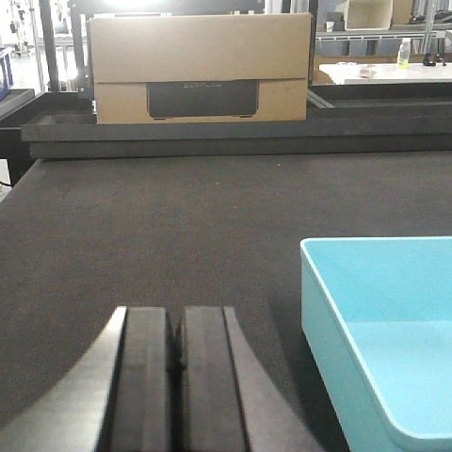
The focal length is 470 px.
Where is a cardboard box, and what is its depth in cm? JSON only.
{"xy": [179, 68], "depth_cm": 99.2}
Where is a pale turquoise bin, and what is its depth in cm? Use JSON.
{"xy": [390, 303], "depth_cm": 50.2}
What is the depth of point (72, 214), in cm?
80.3
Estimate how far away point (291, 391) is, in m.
0.429
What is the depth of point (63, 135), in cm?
103.2
